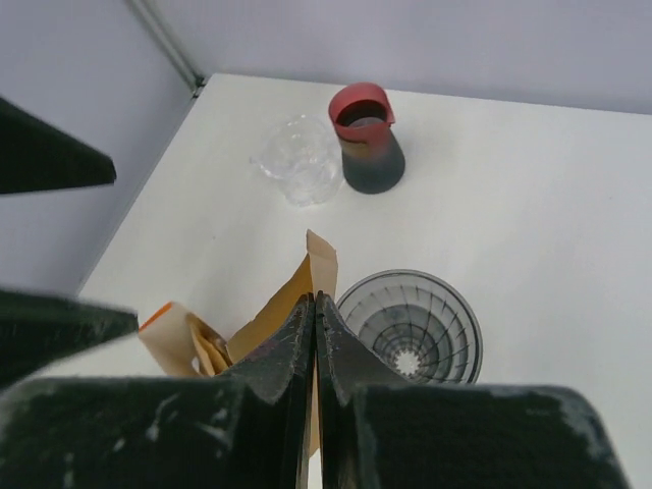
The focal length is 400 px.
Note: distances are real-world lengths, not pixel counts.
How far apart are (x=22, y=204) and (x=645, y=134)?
34.36 inches

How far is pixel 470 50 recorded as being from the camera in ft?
1.75

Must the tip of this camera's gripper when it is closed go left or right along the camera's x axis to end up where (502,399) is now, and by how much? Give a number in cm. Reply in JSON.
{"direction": "right", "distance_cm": 1.8}

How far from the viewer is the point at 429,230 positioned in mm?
522

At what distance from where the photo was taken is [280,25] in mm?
618

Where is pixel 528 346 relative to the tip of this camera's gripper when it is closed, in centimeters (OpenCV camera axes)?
(22.5, 8.8, 28.5)

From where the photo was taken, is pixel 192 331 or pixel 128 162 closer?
pixel 192 331

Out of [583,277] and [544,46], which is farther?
[544,46]

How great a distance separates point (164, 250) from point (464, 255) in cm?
44.5

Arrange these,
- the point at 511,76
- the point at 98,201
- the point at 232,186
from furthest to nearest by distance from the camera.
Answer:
the point at 98,201
the point at 232,186
the point at 511,76

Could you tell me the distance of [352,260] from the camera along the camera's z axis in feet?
1.75

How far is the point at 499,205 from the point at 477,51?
21.1 centimetres

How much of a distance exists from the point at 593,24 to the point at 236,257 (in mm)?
526

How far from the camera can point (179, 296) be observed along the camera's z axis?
0.58 metres

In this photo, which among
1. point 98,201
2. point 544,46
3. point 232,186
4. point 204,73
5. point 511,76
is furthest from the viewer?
point 204,73

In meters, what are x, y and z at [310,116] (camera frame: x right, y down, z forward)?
(-0.026, -0.218, 0.662)

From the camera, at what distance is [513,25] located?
18.91 inches

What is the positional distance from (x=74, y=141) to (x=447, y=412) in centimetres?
18.6

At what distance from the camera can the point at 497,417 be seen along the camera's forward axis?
0.104 feet

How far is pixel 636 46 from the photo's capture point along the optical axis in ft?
1.47

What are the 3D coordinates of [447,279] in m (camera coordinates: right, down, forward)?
(0.149, 0.039, 0.488)

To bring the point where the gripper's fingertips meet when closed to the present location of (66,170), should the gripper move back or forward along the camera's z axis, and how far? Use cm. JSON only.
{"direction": "forward", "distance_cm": 2.2}

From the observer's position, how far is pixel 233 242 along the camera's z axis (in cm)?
59.7

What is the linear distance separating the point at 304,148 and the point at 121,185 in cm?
36.7

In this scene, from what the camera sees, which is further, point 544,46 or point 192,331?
point 544,46

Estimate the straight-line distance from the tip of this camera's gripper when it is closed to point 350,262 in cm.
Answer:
38.5

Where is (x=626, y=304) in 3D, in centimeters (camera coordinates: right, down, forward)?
(32.3, 6.1, 42.5)
